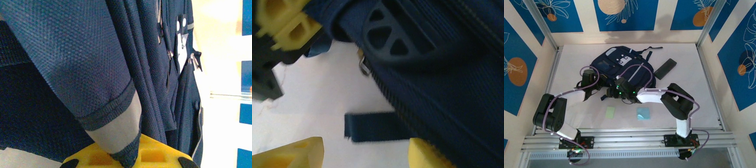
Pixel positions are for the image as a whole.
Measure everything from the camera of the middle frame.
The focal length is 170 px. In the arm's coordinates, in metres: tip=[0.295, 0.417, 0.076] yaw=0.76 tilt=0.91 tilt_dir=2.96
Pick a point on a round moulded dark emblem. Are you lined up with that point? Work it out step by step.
Round moulded dark emblem: pixel (401, 32)
Spot straight below the gripper: (408, 139)
Error right in the picture: about 0.033 m (measured in the arm's xy plane; from this camera angle, the point appears left of the landing spot)
Error up in the picture: about 0.047 m
Picture right, in the arm's axes = (cos(yaw), sin(yaw)) = (cos(0.76), sin(0.76)) = (0.725, 0.689)
Picture up, in the arm's axes = (-sin(yaw), cos(yaw)) = (-0.689, 0.725)
Move = error right * picture right + error up * picture up = 0.033 * (0.725, 0.689) + 0.047 * (-0.689, 0.725) = (-0.008, 0.057) m
Target = tip + move = (0.295, 0.417) + (-0.008, 0.057) = (0.287, 0.474) m
Distance to move = sqrt((-0.008)^2 + 0.057^2) = 0.058 m
Lined up (within 0.02 m)? 0.058 >= 0.02, so no
